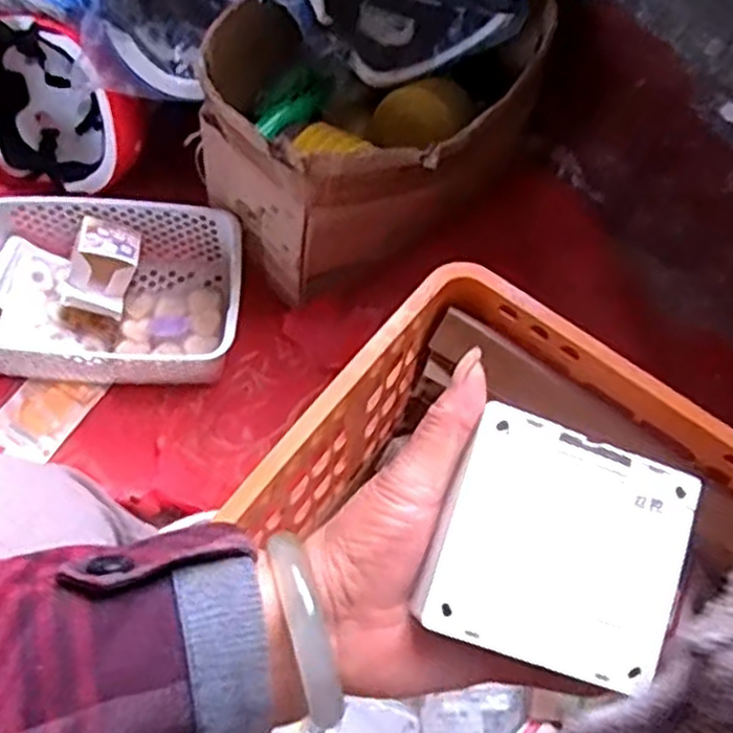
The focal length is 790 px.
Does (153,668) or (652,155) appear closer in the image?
(153,668)

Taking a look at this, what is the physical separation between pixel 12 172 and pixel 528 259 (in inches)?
26.34

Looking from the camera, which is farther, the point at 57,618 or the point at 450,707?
the point at 450,707

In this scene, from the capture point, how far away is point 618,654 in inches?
12.23

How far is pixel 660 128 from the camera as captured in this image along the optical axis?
0.89 meters

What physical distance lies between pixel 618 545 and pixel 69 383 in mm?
723

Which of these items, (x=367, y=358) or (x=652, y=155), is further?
(x=652, y=155)

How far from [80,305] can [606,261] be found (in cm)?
65.3

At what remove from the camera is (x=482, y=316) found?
0.66 m

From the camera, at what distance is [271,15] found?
0.84 metres

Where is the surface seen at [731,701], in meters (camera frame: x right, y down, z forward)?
(0.122, 0.112, 0.270)

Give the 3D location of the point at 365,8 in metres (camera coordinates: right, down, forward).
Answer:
(-0.001, -0.381, 0.830)

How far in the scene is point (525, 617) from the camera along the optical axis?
30.6 centimetres

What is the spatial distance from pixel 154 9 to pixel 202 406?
0.47 metres

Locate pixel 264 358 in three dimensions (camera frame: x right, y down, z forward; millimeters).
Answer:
(-118, -10, 915)

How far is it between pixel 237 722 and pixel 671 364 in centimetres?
82.9

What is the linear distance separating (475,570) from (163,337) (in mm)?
658

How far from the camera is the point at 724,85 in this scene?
2.555 feet

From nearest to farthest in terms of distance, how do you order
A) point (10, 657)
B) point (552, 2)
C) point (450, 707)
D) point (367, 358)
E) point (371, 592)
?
point (10, 657)
point (371, 592)
point (367, 358)
point (450, 707)
point (552, 2)

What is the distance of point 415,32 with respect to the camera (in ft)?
2.83

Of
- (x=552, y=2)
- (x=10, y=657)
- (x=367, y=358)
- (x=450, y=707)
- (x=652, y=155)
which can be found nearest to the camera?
(x=10, y=657)

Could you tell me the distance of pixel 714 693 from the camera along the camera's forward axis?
26.9 cm

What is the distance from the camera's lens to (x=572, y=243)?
1.04 metres
